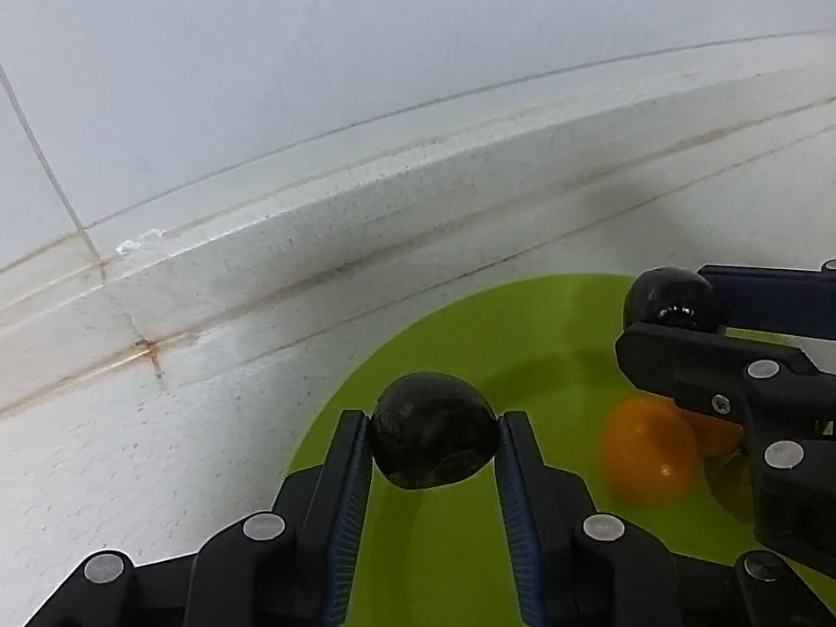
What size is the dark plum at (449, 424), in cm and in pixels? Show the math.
Real span ≈ 2.6 cm
Endpoints: (371, 440), (494, 416)
Span in the image = √((494 - 371)² + (440 - 416)²) = 125 px
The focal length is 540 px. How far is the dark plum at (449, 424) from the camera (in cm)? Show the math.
Distance from the camera = focal length · real span / span in the image = 540 · 2.6 / 125 = 11.2 cm
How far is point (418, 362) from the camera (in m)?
0.188
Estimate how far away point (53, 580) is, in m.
0.147
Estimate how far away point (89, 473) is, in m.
0.179
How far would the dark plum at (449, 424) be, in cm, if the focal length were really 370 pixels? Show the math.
Distance from the camera = focal length · real span / span in the image = 370 · 2.6 / 125 = 7.7 cm
